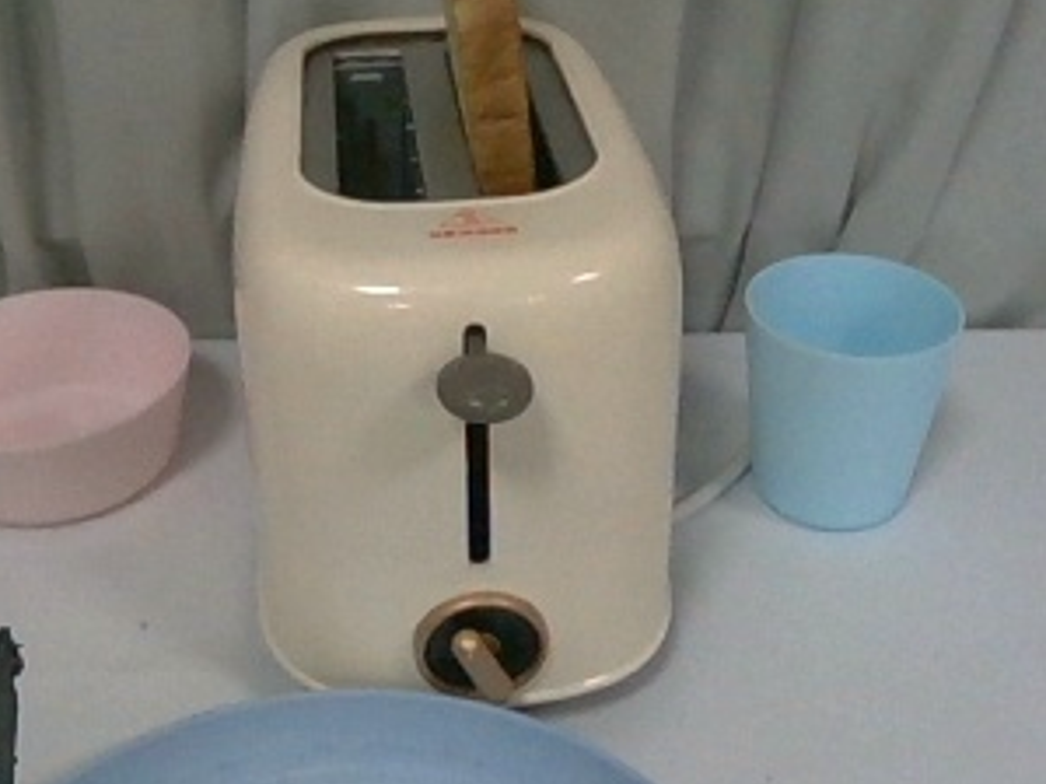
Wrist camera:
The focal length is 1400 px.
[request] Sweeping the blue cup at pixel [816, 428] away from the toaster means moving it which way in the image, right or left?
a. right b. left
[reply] a
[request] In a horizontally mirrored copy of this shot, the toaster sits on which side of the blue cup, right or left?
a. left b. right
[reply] b
